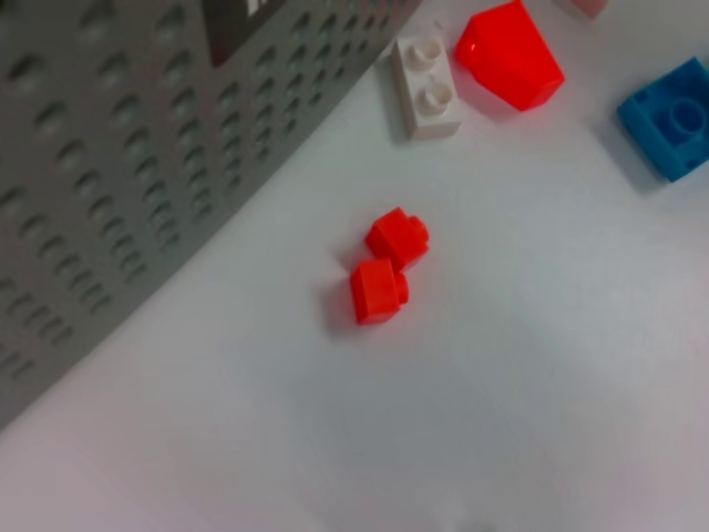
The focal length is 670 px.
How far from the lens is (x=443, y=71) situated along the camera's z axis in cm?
21.7

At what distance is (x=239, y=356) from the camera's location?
0.628ft

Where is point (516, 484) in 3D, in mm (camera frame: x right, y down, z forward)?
(48, 61, 194)

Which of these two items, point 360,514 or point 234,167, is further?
point 360,514

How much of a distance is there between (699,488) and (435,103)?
0.14m

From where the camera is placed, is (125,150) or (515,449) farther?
(515,449)

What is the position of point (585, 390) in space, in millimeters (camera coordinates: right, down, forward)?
(72, 36, 205)

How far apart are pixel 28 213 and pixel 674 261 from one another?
0.645 feet

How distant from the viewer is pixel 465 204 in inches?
8.50

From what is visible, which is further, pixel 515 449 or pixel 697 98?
pixel 697 98

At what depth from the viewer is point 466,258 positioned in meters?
0.21

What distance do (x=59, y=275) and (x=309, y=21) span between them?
2.65 inches

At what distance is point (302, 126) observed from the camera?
18.4 centimetres

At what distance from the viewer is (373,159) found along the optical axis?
0.21 metres

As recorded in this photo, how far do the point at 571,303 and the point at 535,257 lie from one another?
18mm

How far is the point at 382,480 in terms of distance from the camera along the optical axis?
188 millimetres

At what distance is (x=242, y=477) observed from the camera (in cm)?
18.3
